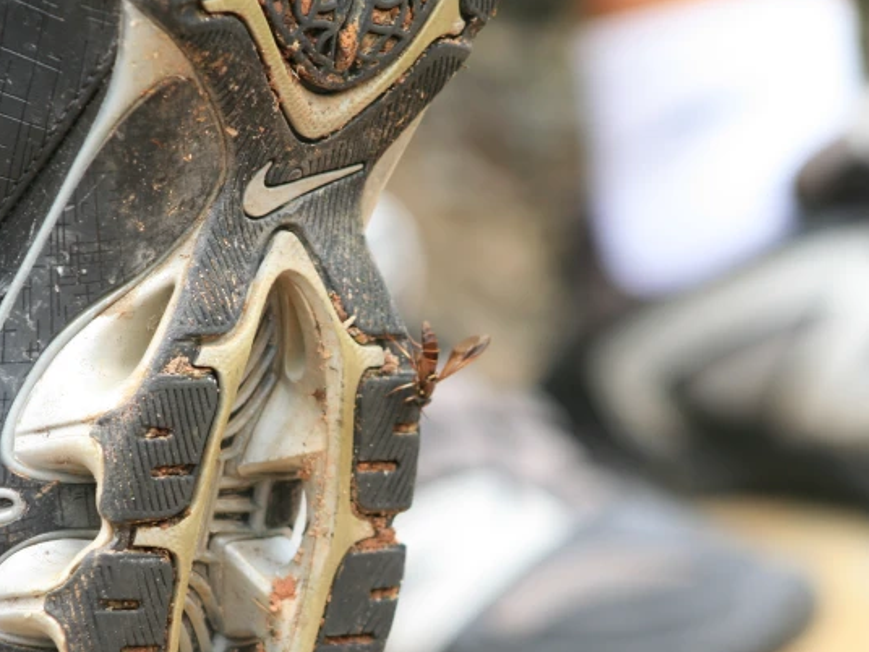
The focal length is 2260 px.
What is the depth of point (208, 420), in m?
0.373
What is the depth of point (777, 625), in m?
0.611
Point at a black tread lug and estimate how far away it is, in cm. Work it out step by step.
Location: (386, 445)
Edges: (385, 513), (388, 377)
Apparent size = √((388 − 385)² + (513 − 377)²) = 136 px
Real size ≈ 2.3 cm
Depth = focal length × real size / apparent size = 2260 × 2.3 / 136 = 38.2 cm
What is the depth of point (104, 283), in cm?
38.1
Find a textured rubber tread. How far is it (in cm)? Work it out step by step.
Location: (156, 448)
Edges: (119, 523), (193, 377)
Apparent size = √((193 − 119)² + (523 − 377)²) = 164 px
Real size ≈ 2.7 cm
Depth = focal length × real size / apparent size = 2260 × 2.7 / 164 = 37.2 cm
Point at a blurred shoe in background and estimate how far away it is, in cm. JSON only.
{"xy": [560, 566], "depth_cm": 62.2}
